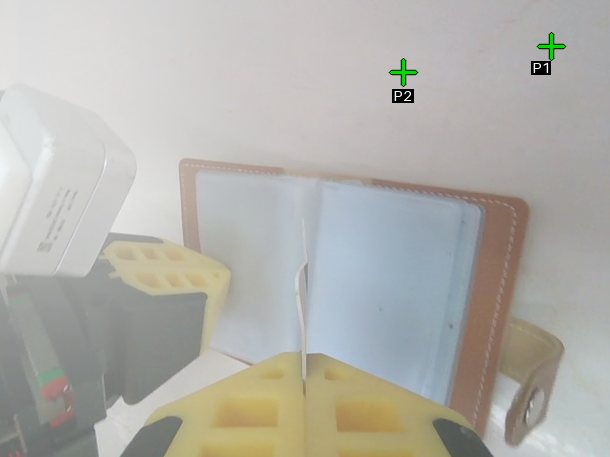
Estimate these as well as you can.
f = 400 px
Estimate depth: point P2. 15.8 centimetres
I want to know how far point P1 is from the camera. 13.2 centimetres
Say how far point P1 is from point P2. 5.0 centimetres
